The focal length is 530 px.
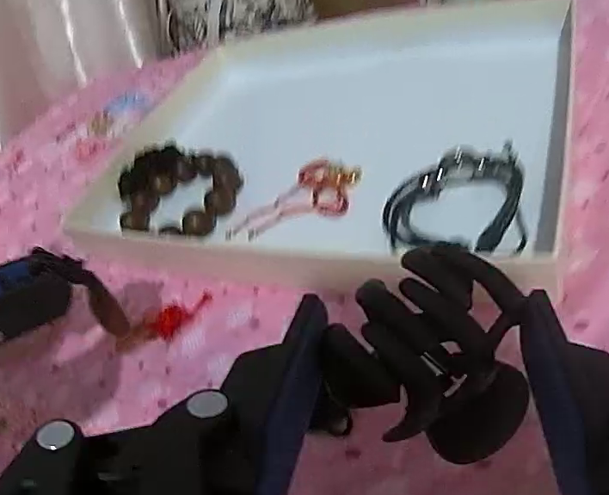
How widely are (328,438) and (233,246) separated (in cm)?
10.4

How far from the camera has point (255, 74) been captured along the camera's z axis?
0.471 meters

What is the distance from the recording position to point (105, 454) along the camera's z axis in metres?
0.082

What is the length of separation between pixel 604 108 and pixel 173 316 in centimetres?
27.1

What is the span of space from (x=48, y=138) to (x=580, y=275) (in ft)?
1.923

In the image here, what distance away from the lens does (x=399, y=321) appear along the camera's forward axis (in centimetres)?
11.6

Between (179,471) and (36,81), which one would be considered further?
(36,81)

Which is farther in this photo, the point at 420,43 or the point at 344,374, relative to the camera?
the point at 420,43

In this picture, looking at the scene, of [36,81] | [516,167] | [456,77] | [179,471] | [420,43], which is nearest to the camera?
[179,471]

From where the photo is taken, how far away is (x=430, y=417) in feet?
0.381

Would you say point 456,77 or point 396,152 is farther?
point 456,77

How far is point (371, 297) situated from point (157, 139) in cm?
35.1

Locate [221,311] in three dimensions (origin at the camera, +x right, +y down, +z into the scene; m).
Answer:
(-0.045, 0.034, 0.281)

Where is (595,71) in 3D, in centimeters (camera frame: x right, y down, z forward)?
(18.2, -10.9, 28.4)

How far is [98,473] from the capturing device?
77 mm

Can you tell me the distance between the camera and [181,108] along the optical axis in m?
0.448

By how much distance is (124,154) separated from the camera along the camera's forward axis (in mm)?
399

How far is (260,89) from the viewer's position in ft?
1.464

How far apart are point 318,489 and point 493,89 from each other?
262 millimetres

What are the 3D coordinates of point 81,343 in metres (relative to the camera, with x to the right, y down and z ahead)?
(-0.142, 0.063, 0.311)

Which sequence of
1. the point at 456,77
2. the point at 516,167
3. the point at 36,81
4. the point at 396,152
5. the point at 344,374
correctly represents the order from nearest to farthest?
the point at 344,374 → the point at 516,167 → the point at 396,152 → the point at 456,77 → the point at 36,81

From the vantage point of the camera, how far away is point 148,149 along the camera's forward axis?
390mm
